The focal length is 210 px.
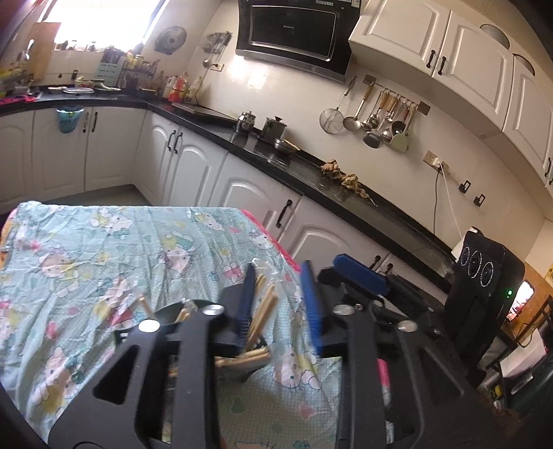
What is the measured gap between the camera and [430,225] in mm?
1038

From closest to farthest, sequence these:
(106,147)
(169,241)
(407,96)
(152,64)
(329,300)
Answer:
(329,300)
(169,241)
(407,96)
(106,147)
(152,64)

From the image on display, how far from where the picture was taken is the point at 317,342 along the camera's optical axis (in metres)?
0.073

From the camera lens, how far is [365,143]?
1123mm

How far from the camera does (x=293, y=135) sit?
1.308 metres

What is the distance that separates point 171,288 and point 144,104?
1.338 meters

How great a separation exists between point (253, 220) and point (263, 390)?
54.9cm

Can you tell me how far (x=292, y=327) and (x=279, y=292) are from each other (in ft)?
0.303

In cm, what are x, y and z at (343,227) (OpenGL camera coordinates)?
(24.2, -2.5, -74.4)

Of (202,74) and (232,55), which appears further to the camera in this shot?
(202,74)

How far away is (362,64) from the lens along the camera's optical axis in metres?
0.950

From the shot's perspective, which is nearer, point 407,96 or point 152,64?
point 407,96

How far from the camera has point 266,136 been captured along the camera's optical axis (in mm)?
1212

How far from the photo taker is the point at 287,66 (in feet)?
3.939

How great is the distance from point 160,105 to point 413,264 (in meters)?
1.603

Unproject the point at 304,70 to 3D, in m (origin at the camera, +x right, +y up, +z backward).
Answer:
(0.190, 1.000, -1.158)

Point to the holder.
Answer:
(245, 370)

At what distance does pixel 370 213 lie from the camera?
0.824 m
